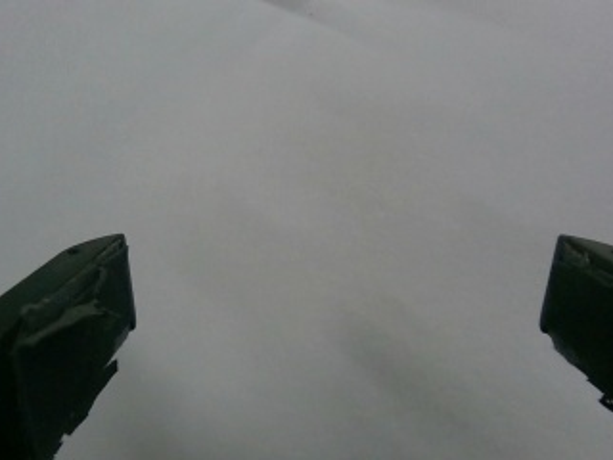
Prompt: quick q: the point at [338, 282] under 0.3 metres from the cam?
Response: Yep.

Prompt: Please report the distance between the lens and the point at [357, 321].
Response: About 0.160 metres.

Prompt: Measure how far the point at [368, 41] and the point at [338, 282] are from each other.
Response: I'd say 0.137 metres.

